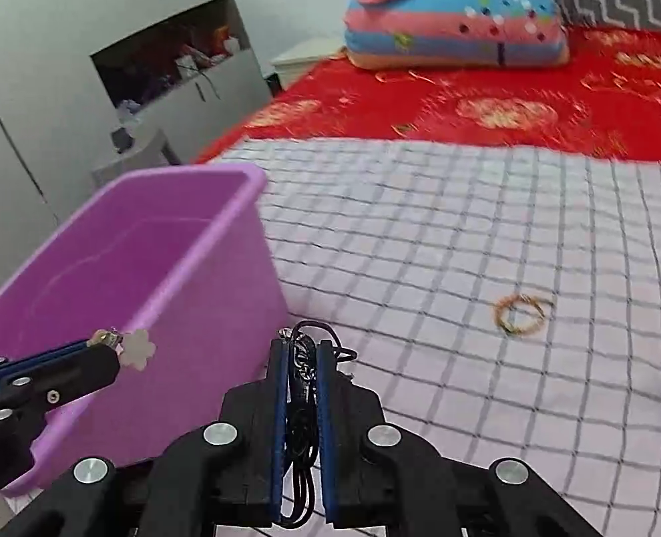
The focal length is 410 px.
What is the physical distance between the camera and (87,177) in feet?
5.128

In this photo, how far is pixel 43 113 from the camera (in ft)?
4.277

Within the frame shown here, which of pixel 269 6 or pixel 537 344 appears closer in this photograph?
pixel 537 344

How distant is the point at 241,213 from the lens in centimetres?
33.3

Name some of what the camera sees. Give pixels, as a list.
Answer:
- charm (137, 348)

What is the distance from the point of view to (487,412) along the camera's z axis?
1.122 ft

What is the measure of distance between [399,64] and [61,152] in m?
1.397

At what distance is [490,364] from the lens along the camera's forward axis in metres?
0.377

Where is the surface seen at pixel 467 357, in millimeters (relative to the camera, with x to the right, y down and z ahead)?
(137, 89, 389)

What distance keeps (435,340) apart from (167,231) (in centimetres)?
35.2

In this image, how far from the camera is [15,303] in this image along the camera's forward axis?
1.169 ft

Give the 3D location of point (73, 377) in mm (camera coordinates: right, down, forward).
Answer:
(-99, 43, 134)

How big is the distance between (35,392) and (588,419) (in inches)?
15.83

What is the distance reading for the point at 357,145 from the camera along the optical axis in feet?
2.566

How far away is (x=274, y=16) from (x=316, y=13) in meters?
0.286

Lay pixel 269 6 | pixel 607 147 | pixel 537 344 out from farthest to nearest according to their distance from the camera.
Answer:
pixel 269 6 > pixel 607 147 > pixel 537 344

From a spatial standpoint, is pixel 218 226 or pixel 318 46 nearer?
pixel 218 226

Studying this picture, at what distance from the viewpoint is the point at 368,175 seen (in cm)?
67.4
